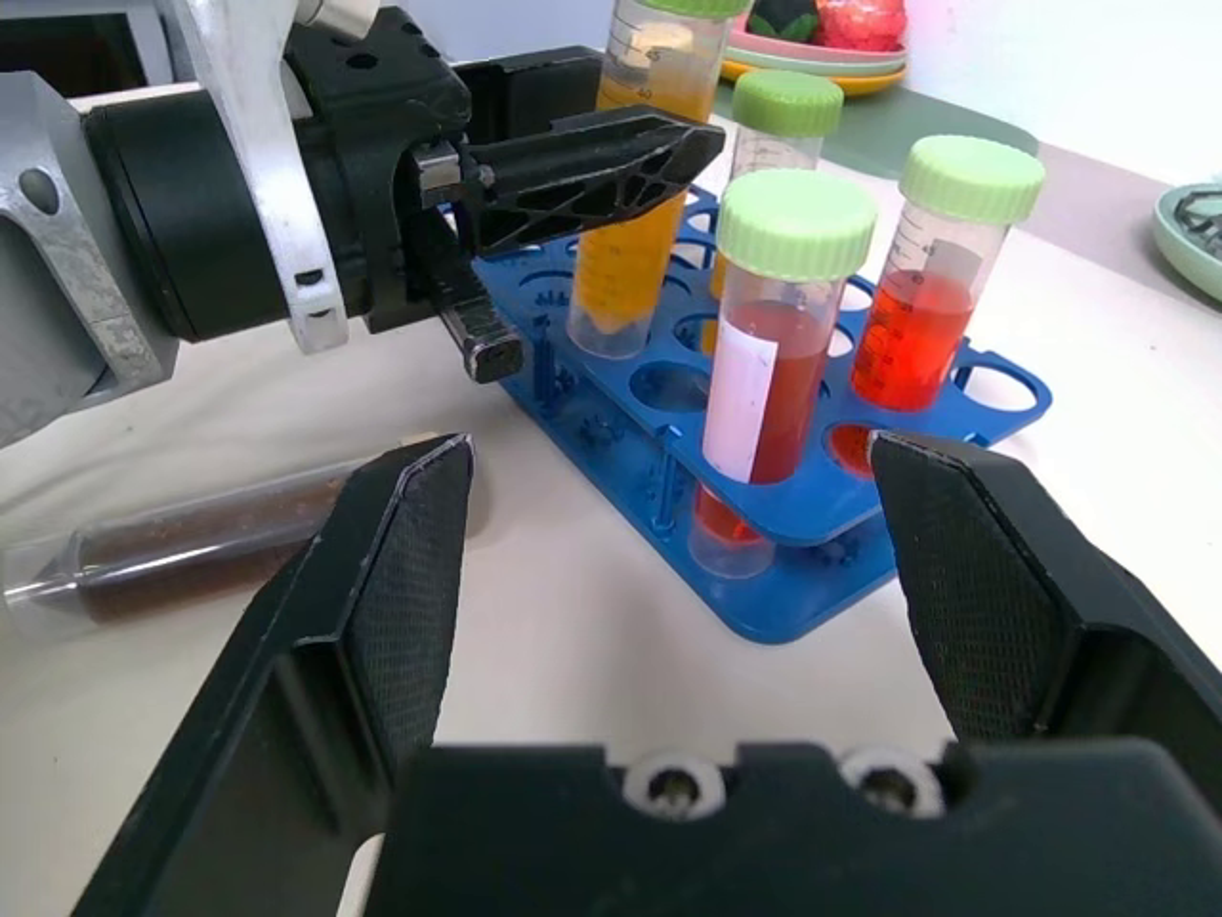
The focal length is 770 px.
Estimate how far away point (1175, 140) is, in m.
0.51
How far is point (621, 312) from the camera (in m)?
0.23
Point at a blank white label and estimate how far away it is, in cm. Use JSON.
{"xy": [745, 362], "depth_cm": 17.2}
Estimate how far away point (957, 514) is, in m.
0.08
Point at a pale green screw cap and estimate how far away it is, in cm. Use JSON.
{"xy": [791, 224], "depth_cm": 15.1}
